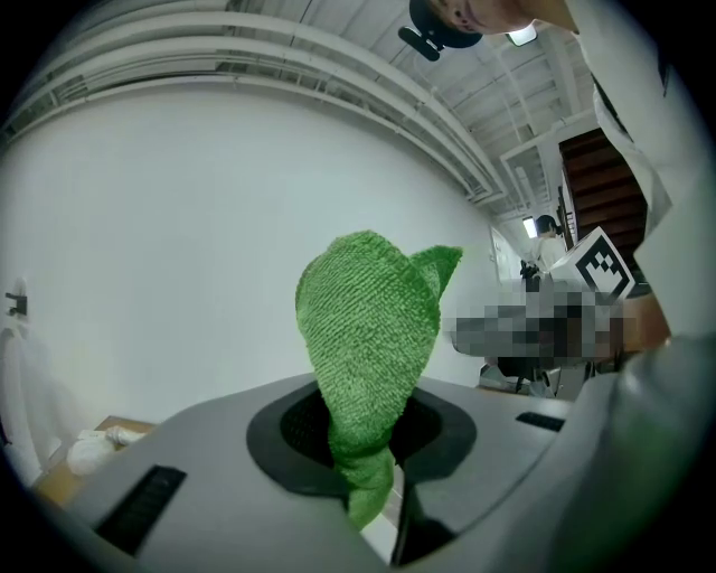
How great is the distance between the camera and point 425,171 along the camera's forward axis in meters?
1.442

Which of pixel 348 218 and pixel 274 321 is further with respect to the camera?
pixel 348 218

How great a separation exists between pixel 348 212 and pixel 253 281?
620 millimetres

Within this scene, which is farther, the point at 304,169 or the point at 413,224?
the point at 413,224

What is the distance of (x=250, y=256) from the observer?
63.5cm

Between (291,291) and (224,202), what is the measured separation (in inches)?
20.22

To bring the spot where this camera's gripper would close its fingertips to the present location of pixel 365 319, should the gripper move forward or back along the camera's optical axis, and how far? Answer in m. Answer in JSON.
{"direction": "back", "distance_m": 0.057}

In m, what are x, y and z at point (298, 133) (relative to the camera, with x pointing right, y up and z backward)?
(-0.367, 0.949, -0.800)

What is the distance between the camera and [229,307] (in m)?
0.575

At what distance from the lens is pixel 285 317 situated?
2.248 feet

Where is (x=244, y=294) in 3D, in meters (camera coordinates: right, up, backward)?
(-0.457, -0.033, -0.610)

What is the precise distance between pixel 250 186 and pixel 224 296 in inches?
20.46

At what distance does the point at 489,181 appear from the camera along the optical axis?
1585mm

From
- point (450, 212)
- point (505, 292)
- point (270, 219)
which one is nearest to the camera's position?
point (270, 219)

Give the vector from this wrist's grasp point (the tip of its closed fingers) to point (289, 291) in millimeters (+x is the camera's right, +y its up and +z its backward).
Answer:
(-306, 33, -596)

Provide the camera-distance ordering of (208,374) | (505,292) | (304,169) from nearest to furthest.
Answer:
(208,374) → (304,169) → (505,292)

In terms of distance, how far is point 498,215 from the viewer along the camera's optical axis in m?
2.468

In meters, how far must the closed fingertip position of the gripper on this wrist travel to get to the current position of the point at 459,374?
1.691

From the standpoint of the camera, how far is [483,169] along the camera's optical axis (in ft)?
4.661

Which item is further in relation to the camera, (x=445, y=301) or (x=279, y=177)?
(x=445, y=301)

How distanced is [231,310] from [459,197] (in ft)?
8.054

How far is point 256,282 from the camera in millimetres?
640

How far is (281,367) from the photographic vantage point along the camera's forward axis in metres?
0.646

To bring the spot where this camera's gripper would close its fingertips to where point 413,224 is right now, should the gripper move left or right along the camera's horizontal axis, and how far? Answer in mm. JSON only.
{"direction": "right", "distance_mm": 414}

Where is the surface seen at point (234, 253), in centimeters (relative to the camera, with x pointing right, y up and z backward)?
(-50.9, 13.8, -60.2)

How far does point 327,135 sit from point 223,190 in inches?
30.62

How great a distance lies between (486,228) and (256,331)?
3.023 meters
